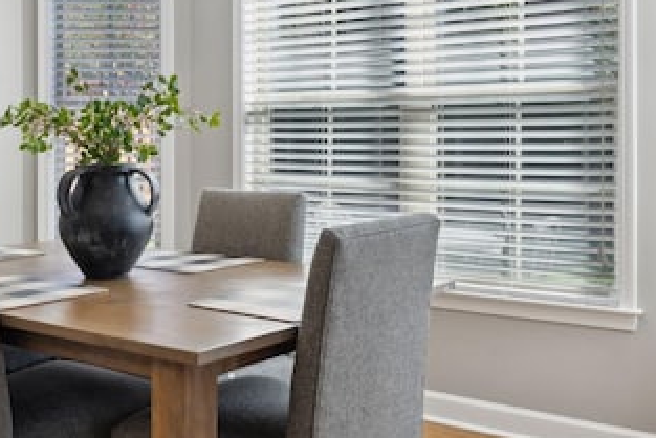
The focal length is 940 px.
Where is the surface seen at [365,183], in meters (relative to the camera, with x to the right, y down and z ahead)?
(0.16, -0.15, 3.89)

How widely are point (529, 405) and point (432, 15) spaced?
1520 millimetres

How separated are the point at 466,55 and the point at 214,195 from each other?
1153 millimetres

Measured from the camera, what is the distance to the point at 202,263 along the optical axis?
9.03 ft

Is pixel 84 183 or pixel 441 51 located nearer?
pixel 84 183

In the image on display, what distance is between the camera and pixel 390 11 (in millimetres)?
3767

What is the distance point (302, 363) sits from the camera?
1.83m

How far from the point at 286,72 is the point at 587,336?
1.69 meters

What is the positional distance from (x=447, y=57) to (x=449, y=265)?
0.81m

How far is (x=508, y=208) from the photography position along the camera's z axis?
3.52 meters

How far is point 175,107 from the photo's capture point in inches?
93.9

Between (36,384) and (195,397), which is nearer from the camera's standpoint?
(195,397)

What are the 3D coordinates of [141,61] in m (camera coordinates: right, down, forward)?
(-0.86, -0.73, 4.29)

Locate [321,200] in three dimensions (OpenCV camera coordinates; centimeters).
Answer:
(-3, -8, 404)

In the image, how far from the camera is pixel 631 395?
329cm

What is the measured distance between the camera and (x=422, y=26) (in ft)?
12.1

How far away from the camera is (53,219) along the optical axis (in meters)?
4.43

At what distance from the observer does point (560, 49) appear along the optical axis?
3332mm

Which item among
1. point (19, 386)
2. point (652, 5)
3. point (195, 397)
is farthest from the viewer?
point (652, 5)

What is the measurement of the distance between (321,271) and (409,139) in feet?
6.76

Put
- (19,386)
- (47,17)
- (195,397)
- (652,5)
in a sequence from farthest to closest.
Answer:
(47,17)
(652,5)
(19,386)
(195,397)

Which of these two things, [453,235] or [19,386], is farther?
[453,235]

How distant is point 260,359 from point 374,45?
223 centimetres
